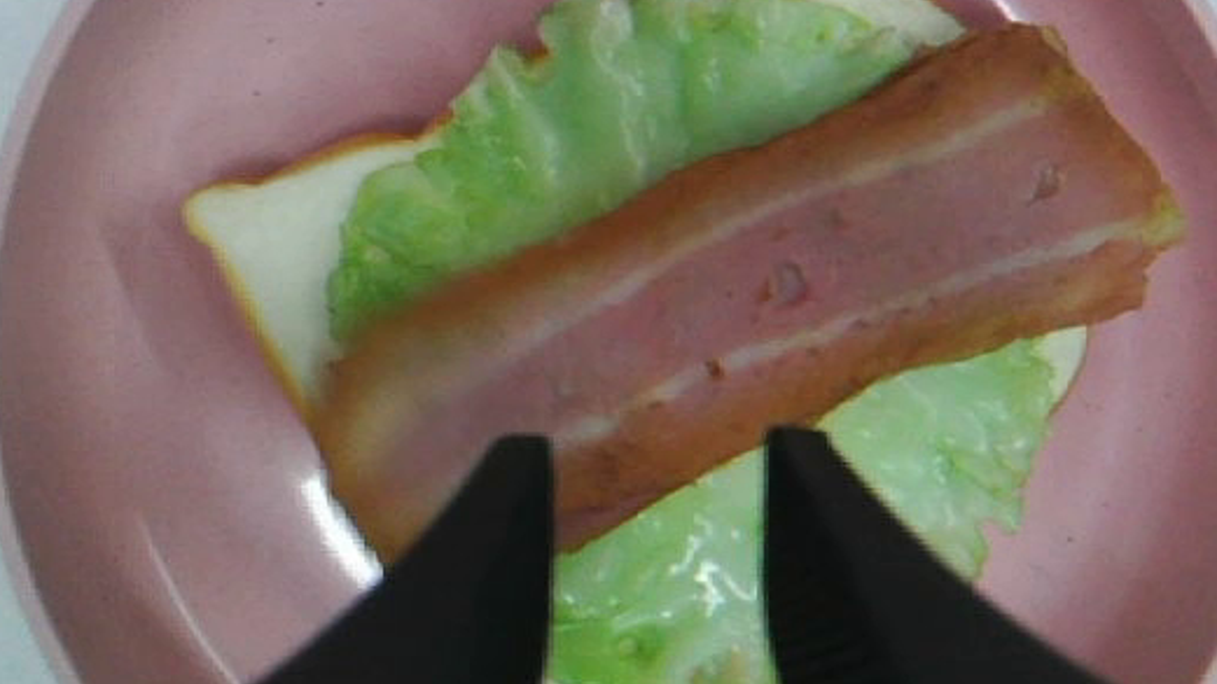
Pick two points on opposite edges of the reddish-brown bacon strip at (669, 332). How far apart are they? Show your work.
Physical size: about 13.6 cm
Edges: (333, 475), (1131, 138)
Apparent size = sqrt((1131 - 333)^2 + (475 - 138)^2) = 866 px
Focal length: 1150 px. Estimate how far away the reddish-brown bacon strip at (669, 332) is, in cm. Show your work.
Distance from the camera = focal length * physical size / apparent size = 1150 * 13.6 / 866 = 18.1 cm
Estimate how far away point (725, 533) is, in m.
0.184
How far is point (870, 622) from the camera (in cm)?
8.2
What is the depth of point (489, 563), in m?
0.089
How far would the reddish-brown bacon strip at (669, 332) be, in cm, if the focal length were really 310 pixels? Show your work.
Distance from the camera = focal length * physical size / apparent size = 310 * 13.6 / 866 = 4.9 cm
